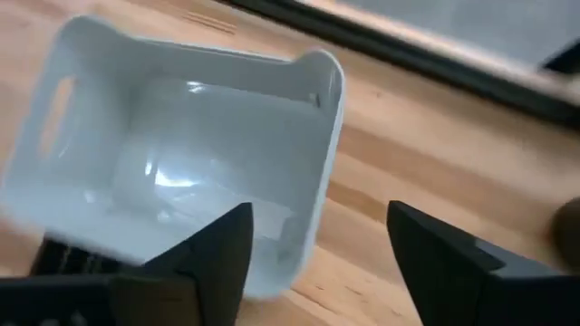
Prompt: How far into the scene is pixel (365, 249), counting from the camera? Reply in plain English.
Response: Somewhere near 25.9 cm.

Prompt: Pixel (74, 36) is how far from the camera? Reply in plain English.
Response: Pixel (74, 36) sits about 19.0 cm away.

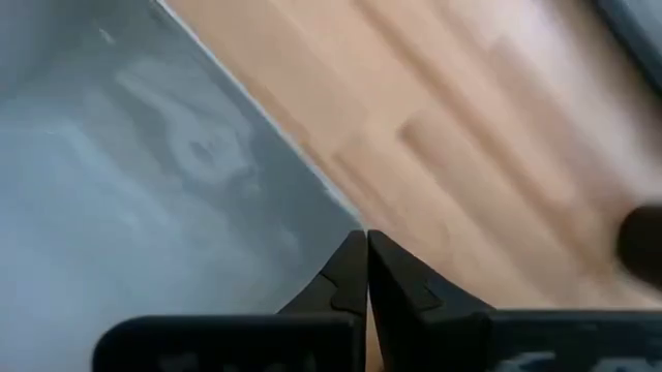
Prompt: How far into the scene is pixel (414, 267), counting from the camera? Reply in plain English.
Response: Somewhere near 7.6 cm.

Prompt: Pixel (241, 246) is how far from the camera? Reply in plain English.
Response: Pixel (241, 246) sits about 23.3 cm away.

